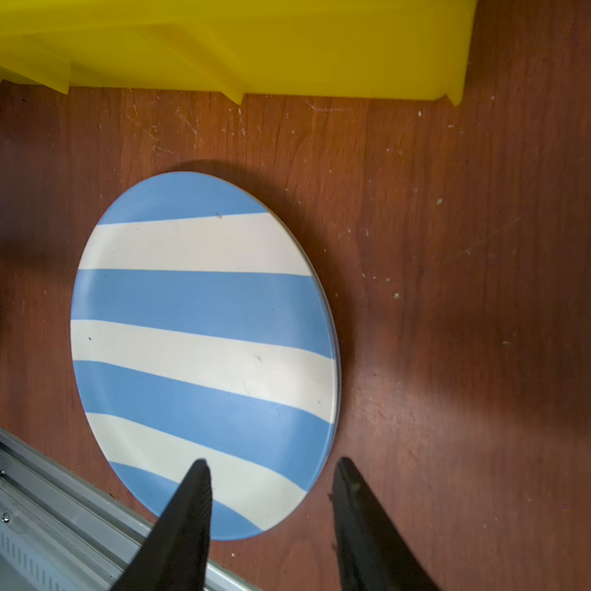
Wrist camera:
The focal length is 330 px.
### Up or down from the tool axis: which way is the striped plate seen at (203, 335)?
down

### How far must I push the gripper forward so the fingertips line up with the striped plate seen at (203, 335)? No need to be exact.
4 in

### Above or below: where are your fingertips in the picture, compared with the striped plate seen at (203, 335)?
below

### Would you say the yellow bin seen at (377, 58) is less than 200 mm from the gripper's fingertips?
yes

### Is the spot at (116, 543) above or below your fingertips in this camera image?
below

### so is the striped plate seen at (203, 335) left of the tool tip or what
yes

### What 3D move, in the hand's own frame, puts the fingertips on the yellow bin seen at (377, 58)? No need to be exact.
right: 1 in; up: 4 in; forward: 3 in

